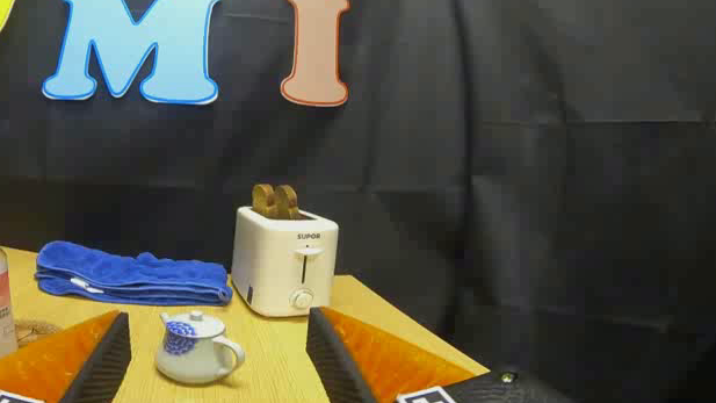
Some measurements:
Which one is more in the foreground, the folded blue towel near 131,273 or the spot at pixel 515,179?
That's the folded blue towel near 131,273.
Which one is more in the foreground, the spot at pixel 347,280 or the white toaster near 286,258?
That's the white toaster near 286,258.
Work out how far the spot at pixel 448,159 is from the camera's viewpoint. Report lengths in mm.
765 millimetres from the camera.
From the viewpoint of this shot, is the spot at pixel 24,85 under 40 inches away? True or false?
True.
